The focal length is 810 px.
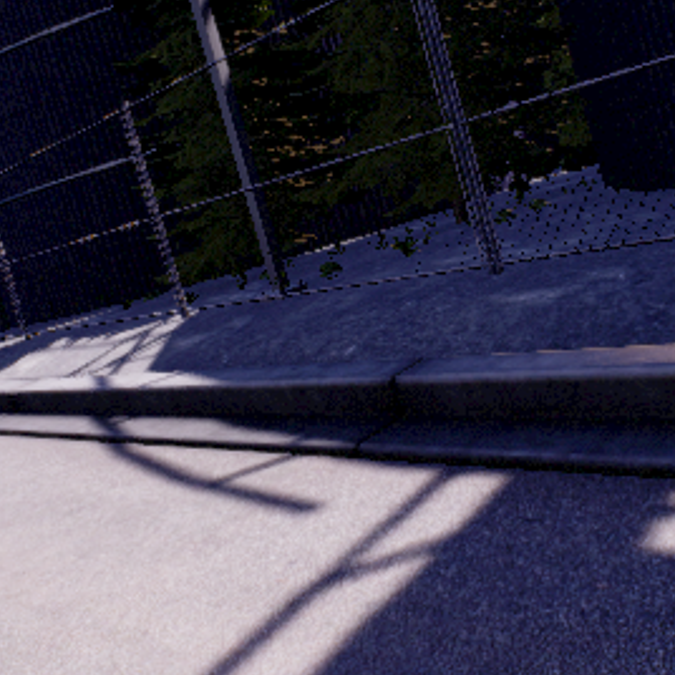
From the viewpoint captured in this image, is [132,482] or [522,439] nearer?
[522,439]

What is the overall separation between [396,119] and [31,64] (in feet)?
30.2

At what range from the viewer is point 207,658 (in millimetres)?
2774

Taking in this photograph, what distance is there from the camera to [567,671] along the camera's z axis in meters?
2.24

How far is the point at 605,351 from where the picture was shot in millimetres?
3838

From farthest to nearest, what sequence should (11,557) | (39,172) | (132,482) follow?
(39,172), (132,482), (11,557)

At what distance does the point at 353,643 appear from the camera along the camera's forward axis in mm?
2630

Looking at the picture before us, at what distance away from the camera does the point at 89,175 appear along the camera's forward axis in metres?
17.0

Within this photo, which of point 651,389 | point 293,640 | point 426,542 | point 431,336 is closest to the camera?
point 293,640

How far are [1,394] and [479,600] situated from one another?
671 centimetres

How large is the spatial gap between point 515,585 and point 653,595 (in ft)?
1.39

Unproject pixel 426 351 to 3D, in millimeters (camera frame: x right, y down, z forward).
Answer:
(673, 76, 6271)

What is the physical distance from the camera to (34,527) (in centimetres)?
458

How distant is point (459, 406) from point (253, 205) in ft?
22.7

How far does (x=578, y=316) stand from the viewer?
5.62 m

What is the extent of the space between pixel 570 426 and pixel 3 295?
721 inches

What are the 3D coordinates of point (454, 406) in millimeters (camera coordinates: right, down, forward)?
(589, 331, 4215)

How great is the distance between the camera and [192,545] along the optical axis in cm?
373

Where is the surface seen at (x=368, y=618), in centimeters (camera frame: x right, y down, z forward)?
(9, 89, 275)

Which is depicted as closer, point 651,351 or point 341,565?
point 341,565

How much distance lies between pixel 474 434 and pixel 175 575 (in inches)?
58.7

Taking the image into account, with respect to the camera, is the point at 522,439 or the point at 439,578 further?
the point at 522,439

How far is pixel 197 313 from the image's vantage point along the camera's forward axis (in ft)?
38.1
